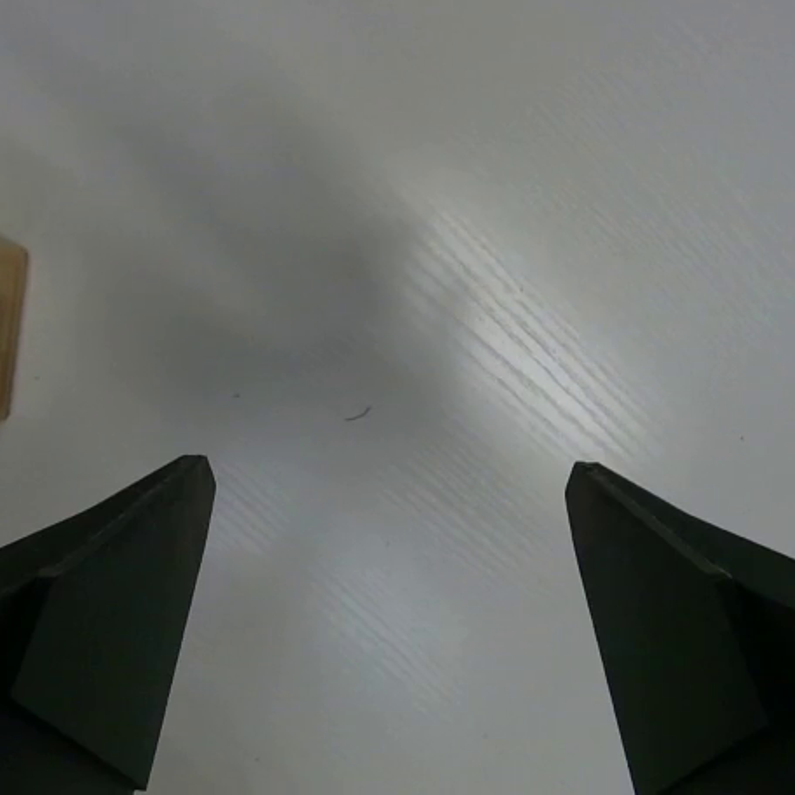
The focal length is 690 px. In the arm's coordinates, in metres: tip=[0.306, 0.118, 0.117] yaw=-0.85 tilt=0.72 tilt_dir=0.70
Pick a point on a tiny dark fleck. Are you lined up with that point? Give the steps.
Tiny dark fleck: at (361, 415)
Going straight down, the gripper lands at: (380, 392)
Error right in the image ~ -0.007 m
Error up in the image ~ -0.010 m
Image right, in the arm's axes = (cos(yaw), sin(yaw)) = (cos(-0.85), sin(-0.85)) = (0.660, -0.751)
Image up, in the arm's axes = (-sin(yaw), cos(yaw)) = (0.751, 0.660)
Move = error right * image right + error up * image up = -0.007 * (0.660, -0.751) + (-0.010) * (0.751, 0.660) = (-0.012, -0.001) m
Goal = tip + move = (0.306, 0.118) + (-0.012, -0.001) = (0.294, 0.117) m
Length of the move = sqrt((-0.012)**2 + (-0.001)**2) = 0.012 m
Lined up (within 0.02 m)? 0.012 < 0.02, so yes
